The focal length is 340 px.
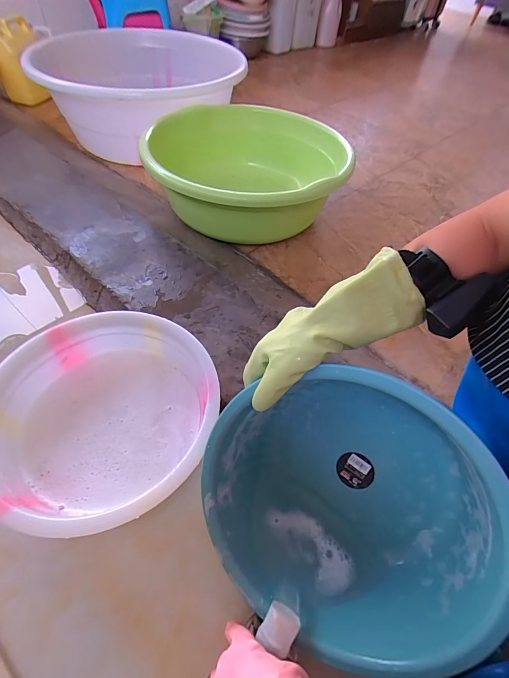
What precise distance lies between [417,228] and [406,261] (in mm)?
920

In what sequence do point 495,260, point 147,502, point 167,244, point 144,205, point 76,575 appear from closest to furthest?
point 495,260, point 147,502, point 76,575, point 167,244, point 144,205

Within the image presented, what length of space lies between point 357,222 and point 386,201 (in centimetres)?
23.6

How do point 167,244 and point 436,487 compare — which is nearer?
point 436,487

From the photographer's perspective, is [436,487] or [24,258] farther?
[24,258]

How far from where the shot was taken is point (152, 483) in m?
0.50

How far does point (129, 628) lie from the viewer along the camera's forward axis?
44.0 centimetres

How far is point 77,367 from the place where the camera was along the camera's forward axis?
609 millimetres

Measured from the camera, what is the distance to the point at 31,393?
56.0 centimetres

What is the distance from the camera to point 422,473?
450 millimetres

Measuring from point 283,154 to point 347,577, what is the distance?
1141 mm

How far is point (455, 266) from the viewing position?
0.34m

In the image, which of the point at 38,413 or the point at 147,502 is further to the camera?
the point at 38,413

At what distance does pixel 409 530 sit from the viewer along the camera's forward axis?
0.46m

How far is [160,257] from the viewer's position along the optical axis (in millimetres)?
837

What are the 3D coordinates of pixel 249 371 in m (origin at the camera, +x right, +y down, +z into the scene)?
(-0.006, 0.040, 0.410)

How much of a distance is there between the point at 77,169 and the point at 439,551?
4.615 ft

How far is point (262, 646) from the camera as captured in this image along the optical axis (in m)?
0.37

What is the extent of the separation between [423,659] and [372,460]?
0.20 m

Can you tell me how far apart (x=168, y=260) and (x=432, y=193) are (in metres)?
1.12

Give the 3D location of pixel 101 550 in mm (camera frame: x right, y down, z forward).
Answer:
(-220, 305, 484)

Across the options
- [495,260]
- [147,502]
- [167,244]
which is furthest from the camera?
[167,244]

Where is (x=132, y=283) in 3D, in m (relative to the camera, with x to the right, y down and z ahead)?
(-0.285, -0.130, 0.787)
